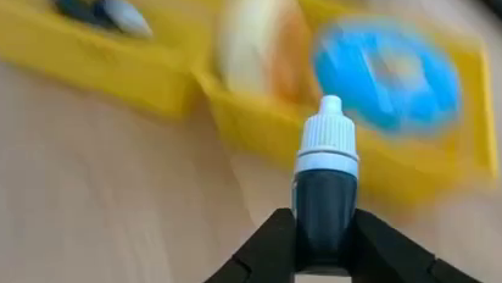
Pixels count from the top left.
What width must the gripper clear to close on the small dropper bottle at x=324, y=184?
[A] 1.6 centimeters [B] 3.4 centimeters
A
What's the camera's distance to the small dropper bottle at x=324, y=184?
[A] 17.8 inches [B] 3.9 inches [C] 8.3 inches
B
